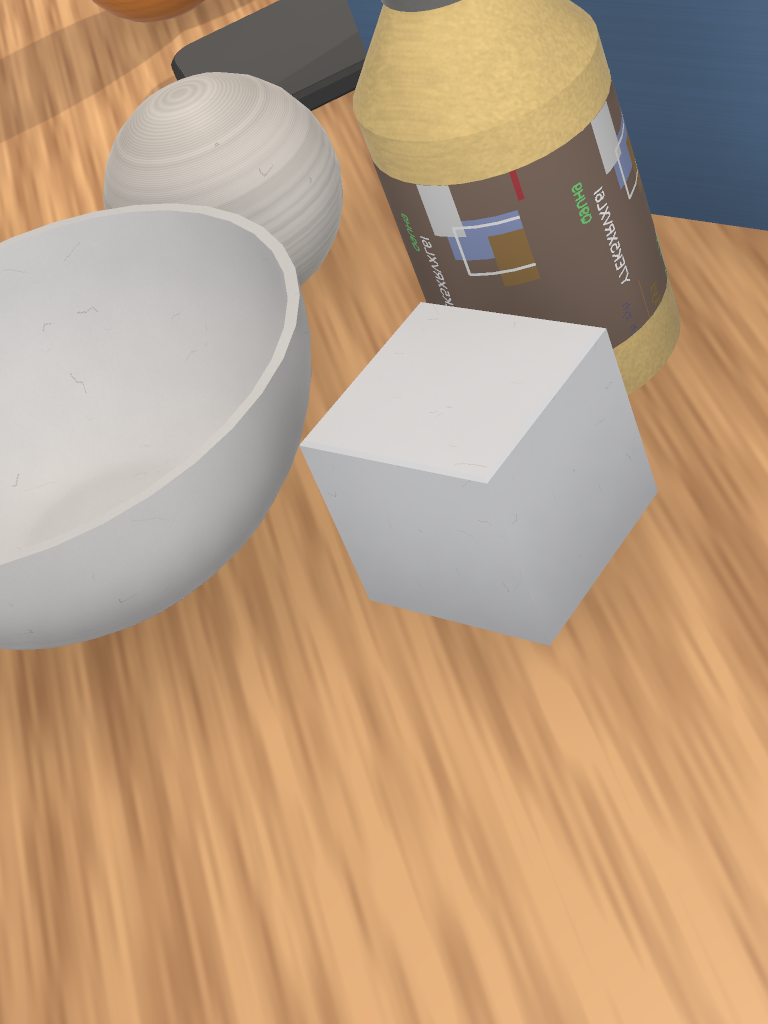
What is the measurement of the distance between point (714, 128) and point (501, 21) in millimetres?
92

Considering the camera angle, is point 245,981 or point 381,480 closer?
point 245,981

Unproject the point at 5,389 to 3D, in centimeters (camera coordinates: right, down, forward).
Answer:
(-10.2, -3.3, 55.7)

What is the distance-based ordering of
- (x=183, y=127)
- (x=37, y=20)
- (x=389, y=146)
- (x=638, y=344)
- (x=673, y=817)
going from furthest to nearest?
(x=37, y=20) > (x=183, y=127) > (x=638, y=344) > (x=389, y=146) > (x=673, y=817)

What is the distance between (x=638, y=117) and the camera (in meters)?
0.542

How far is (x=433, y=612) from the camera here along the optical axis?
47.1 centimetres

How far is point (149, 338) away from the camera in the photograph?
0.554 meters

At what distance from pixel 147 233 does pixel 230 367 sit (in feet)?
0.136

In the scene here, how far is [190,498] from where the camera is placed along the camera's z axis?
1.483 ft

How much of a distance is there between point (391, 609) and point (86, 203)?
24.8cm

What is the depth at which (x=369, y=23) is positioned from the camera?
581 mm

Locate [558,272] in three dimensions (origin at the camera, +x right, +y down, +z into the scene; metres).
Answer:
(0.041, -0.056, 0.483)

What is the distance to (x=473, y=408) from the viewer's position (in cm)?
44.1

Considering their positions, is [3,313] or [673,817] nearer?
[673,817]

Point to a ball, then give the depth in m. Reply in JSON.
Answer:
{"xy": [233, 160], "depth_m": 0.546}

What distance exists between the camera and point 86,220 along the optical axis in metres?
0.544

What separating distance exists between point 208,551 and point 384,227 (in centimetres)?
16.7

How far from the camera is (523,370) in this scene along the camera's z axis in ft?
1.461
